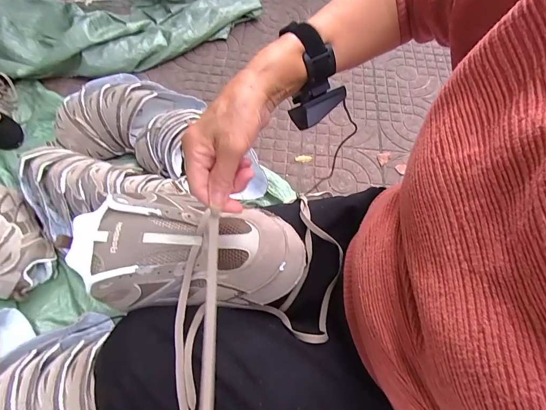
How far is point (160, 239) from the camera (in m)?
0.344
